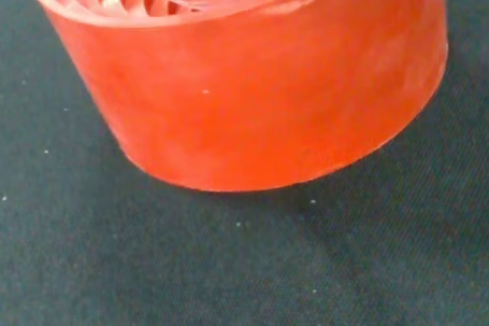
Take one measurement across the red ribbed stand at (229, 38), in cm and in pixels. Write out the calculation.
Physical size ≈ 8.4 cm
Edge pixels: (77, 66), (444, 0)
Apparent size = √((444 − 77)² + (66 − 0)²) = 373 px
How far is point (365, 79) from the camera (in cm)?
13.6
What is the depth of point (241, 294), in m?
0.134
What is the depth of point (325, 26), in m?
0.124
